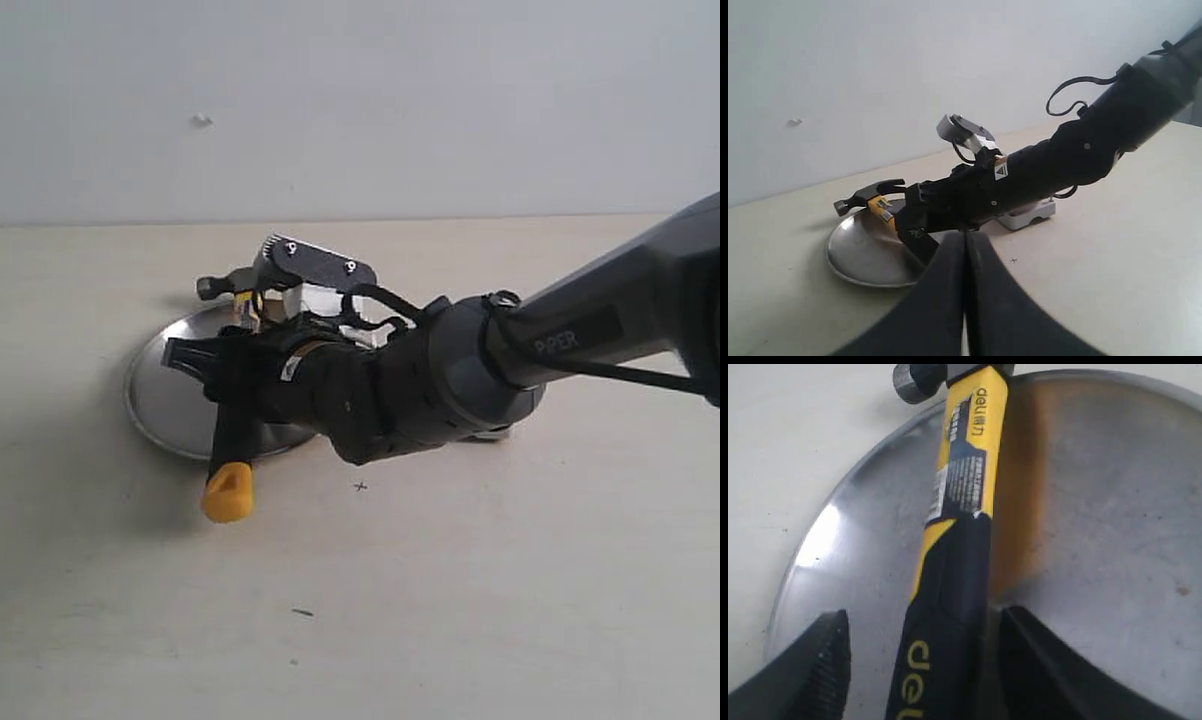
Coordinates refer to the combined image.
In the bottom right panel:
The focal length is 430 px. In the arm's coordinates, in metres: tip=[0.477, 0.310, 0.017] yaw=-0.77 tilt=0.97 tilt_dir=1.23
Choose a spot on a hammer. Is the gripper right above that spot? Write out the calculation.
Hammer: at (970, 441)
Going straight down, the gripper lands at: (926, 640)
Gap right in the image ≈ 0.014 m
Gap up in the image ≈ 0.069 m
Image right, in the arm's axes = (cos(yaw), sin(yaw)) = (cos(-0.77), sin(-0.77)) = (0.718, -0.696)
Image up, in the arm's axes = (-sin(yaw), cos(yaw)) = (0.696, 0.718)
Move = gap right × image right + gap up × image up = 0.014 × (0.718, -0.696) + 0.069 × (0.696, 0.718) = (0.058, 0.040) m
Goal = tip + move = (0.477, 0.310) + (0.058, 0.040) = (0.535, 0.350) m
Length of the move = √(0.058² + 0.040²) = 0.070 m
Lined up (within 0.02 m)? 0.070 ≥ 0.02, so no
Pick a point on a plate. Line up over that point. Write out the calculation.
Plate: at (1097, 501)
Going straight down, the gripper lands at: (926, 640)
Gap right in the image ≈ 0.046 m
Gap up in the image ≈ 0.053 m
Image right, in the arm's axes = (cos(yaw), sin(yaw)) = (cos(-0.77), sin(-0.77)) = (0.718, -0.696)
Image up, in the arm's axes = (-sin(yaw), cos(yaw)) = (0.696, 0.718)
Move = gap right × image right + gap up × image up = 0.046 × (0.718, -0.696) + 0.053 × (0.696, 0.718) = (0.070, 0.006) m
Goal = tip + move = (0.477, 0.310) + (0.070, 0.006) = (0.547, 0.316) m
Length of the move = √(0.070² + 0.006²) = 0.070 m
Lined up already (within 0.02 m)? 0.070 ≥ 0.02, so no
